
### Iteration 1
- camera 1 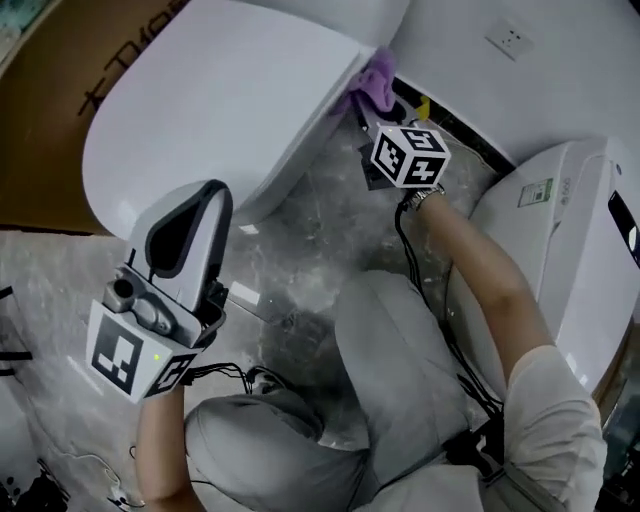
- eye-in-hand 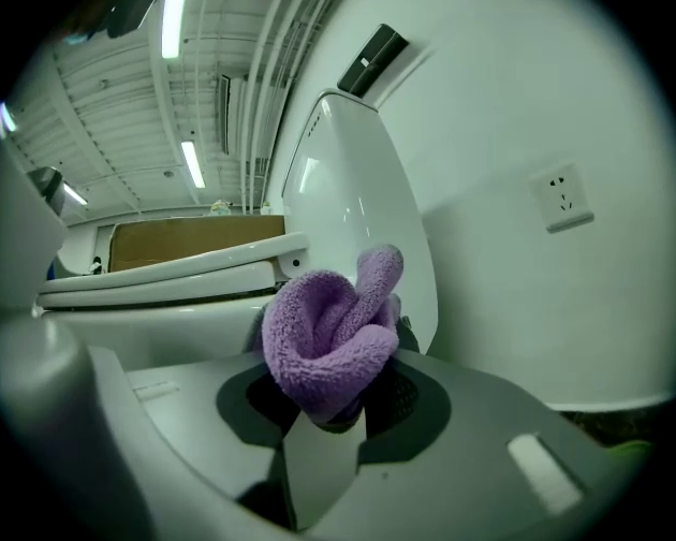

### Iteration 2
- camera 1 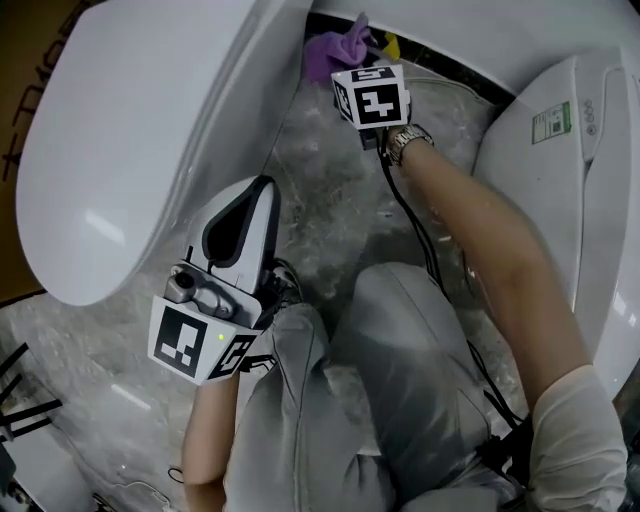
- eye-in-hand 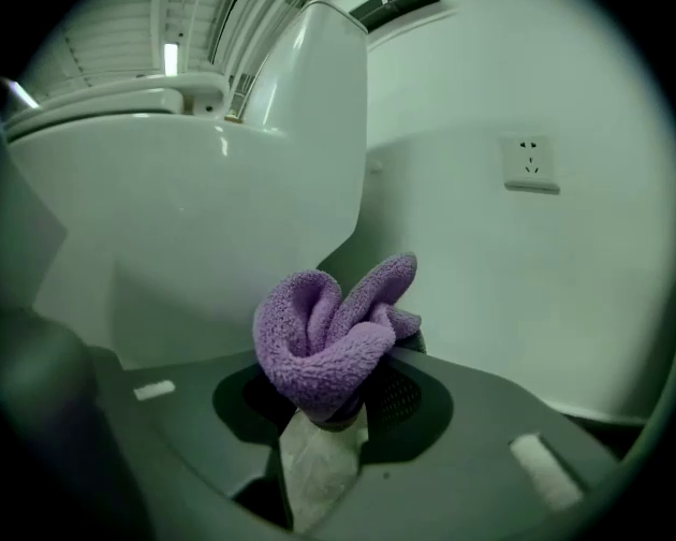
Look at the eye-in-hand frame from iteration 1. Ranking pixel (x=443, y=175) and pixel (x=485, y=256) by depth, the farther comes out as pixel (x=443, y=175).
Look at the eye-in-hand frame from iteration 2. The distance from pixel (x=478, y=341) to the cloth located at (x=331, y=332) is 10.8 inches.
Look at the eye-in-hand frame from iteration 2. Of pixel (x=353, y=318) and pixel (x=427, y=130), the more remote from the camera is pixel (x=427, y=130).
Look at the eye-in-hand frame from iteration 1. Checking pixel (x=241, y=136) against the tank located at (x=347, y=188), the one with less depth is the tank located at (x=347, y=188).
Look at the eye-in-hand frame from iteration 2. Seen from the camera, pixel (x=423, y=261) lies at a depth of 10.6 inches.
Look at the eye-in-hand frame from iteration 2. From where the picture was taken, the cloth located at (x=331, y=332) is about 3.0 inches away.
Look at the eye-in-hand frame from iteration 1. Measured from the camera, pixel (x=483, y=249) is 9.4 inches away.
